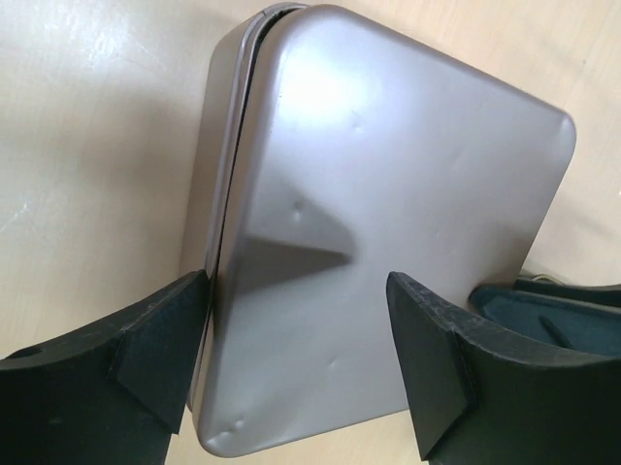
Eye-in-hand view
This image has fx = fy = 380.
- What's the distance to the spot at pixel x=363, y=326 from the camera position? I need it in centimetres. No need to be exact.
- 18 cm.
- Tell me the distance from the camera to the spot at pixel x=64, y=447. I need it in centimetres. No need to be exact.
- 7 cm.
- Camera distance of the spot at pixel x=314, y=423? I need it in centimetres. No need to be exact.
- 18 cm.
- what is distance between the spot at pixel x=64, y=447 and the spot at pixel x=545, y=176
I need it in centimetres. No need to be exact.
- 23 cm.
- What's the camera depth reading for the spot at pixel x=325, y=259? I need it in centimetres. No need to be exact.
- 15 cm.
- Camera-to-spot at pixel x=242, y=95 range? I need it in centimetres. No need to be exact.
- 13 cm.
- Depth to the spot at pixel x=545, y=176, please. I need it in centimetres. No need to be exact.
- 20 cm.
